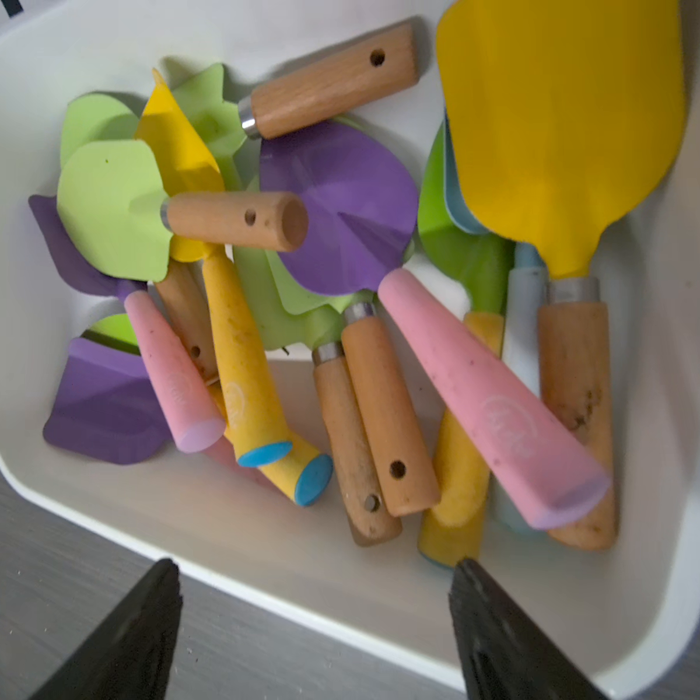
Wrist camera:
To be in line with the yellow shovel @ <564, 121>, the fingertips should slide 8 centimeters right.
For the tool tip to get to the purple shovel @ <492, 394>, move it 5 centimeters right, 2 centimeters up and 4 centimeters forward.
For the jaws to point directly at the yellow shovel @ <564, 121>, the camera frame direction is up.
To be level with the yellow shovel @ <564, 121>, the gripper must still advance 8 centimeters.
